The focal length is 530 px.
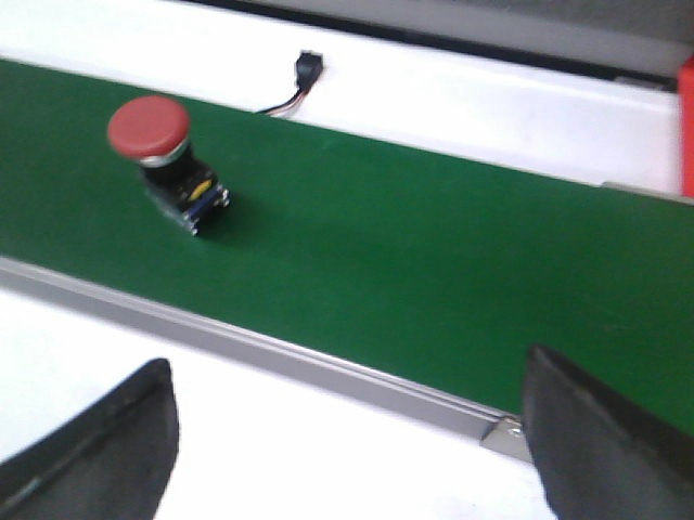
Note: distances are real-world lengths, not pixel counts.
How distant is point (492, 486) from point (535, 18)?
352 millimetres

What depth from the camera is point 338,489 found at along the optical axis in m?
0.30

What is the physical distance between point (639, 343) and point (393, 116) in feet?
0.84

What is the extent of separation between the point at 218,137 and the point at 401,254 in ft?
0.47

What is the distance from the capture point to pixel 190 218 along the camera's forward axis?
289mm

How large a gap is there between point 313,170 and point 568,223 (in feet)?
0.50

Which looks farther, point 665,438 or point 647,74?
point 647,74

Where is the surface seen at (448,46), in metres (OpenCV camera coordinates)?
(0.094, -0.182, 0.483)

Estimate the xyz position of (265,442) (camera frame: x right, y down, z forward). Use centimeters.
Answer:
(-4.7, 11.6, 31.8)

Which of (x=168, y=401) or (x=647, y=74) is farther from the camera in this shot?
(x=647, y=74)

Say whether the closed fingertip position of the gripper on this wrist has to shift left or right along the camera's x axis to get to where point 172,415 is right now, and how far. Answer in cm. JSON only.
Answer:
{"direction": "left", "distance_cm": 3.7}

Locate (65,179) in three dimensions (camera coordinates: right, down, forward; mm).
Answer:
(-172, -42, 333)

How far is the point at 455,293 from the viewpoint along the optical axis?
28.6 centimetres

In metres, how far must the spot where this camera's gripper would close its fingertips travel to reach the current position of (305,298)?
0.17

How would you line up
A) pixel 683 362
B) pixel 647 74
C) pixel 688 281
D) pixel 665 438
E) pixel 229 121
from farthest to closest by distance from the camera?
pixel 647 74
pixel 229 121
pixel 688 281
pixel 683 362
pixel 665 438

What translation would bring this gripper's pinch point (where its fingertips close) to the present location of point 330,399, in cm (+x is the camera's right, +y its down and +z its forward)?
(-1.1, 6.1, 21.2)

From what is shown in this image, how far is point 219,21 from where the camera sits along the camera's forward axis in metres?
0.51

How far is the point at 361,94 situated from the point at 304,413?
0.27 m

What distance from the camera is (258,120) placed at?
35.1 centimetres

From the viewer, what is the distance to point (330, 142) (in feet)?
1.11

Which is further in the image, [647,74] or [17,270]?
[647,74]

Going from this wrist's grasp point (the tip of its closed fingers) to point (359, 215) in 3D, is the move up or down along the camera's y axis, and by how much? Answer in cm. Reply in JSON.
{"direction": "up", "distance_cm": 5.1}

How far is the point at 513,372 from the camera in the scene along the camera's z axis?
26.3cm

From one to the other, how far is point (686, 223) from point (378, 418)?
20.8 centimetres

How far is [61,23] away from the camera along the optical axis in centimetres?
52.3

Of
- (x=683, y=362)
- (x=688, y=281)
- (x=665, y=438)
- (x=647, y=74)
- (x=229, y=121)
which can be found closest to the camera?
(x=665, y=438)

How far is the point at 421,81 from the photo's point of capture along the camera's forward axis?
46.3cm
